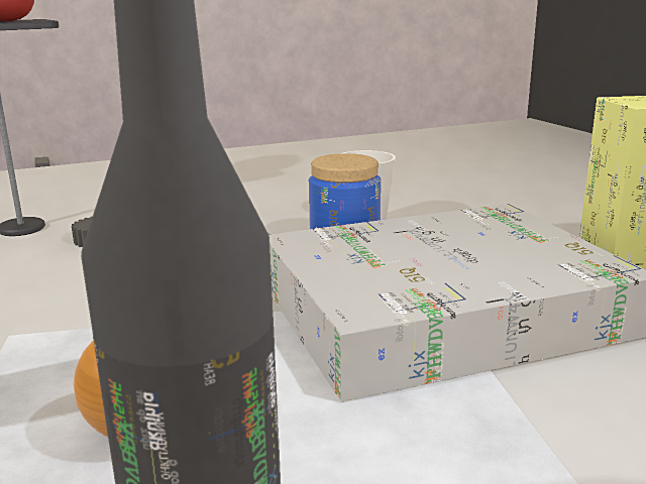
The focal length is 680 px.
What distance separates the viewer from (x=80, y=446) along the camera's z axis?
45.2 centimetres

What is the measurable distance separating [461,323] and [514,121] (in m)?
1.10

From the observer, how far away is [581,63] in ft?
4.49

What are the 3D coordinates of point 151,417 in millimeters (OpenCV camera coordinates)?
(-67, 69, 267)

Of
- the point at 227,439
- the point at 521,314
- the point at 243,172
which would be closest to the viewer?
the point at 227,439

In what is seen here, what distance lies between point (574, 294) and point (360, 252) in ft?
0.61

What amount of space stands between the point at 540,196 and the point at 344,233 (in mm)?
424

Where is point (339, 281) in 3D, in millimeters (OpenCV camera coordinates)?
(14, 33, 559)

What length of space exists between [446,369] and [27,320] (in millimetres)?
385

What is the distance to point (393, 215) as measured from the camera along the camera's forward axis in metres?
0.90

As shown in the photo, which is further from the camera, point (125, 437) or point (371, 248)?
point (371, 248)

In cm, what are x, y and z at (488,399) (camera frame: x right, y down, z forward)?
(12.0, 11.5, 49.5)

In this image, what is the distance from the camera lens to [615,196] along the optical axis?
621 millimetres

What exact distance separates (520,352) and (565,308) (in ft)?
0.17

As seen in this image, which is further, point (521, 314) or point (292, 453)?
point (521, 314)

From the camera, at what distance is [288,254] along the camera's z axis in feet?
2.03

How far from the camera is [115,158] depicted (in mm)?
255

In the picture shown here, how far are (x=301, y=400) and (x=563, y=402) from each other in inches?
7.50

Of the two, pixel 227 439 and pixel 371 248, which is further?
pixel 371 248

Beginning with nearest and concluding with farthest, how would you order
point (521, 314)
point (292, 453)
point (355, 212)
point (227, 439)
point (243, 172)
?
point (227, 439) < point (292, 453) < point (521, 314) < point (355, 212) < point (243, 172)

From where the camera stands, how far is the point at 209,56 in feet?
9.35

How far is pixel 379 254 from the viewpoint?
615 mm

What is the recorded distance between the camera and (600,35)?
131.3 centimetres
